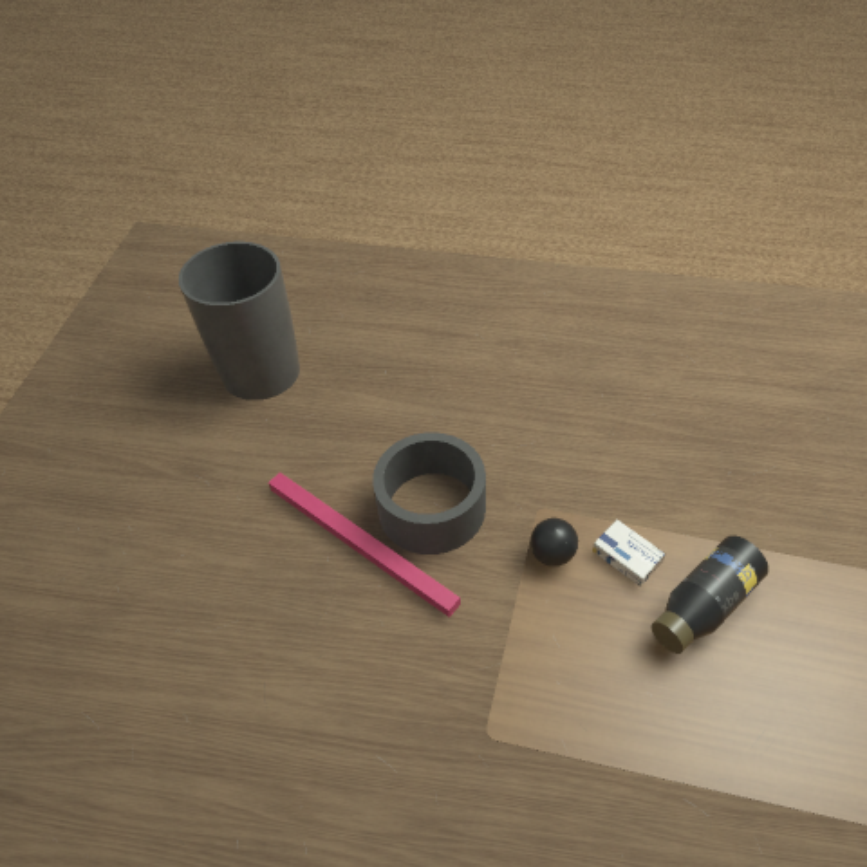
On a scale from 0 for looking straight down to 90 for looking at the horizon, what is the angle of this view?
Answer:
Approx. 40°
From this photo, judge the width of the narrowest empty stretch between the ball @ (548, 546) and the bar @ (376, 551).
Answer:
Approx. 7.0 centimetres
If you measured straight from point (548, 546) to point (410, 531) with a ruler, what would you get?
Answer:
Approx. 11.2 centimetres
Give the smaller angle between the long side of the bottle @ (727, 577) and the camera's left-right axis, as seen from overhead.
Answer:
Approx. 41°
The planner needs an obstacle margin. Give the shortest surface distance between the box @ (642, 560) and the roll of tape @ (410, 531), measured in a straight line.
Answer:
Approx. 9.7 centimetres
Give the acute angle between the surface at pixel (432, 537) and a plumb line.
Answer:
Approx. 0°
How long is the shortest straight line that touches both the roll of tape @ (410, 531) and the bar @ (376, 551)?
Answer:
Approx. 1.1 centimetres
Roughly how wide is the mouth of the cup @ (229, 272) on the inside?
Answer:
Approx. 8.1 centimetres
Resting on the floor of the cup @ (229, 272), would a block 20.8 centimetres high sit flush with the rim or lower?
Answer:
No
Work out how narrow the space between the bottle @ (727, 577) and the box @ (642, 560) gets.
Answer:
Approx. 2.6 centimetres
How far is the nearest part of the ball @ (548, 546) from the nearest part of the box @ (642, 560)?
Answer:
Approx. 1.4 centimetres
